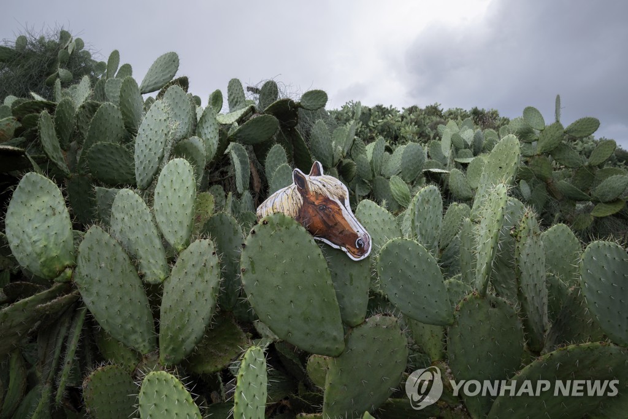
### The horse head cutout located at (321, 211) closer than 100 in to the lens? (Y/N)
Y

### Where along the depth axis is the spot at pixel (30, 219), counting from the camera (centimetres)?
Approx. 161.2 cm

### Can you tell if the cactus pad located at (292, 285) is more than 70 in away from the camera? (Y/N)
N

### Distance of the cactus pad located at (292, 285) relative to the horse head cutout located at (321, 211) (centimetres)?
Approx. 25.6 cm

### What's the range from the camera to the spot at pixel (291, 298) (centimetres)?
Approx. 130.0 cm

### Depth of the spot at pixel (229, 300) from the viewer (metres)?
Approx. 1.618 m

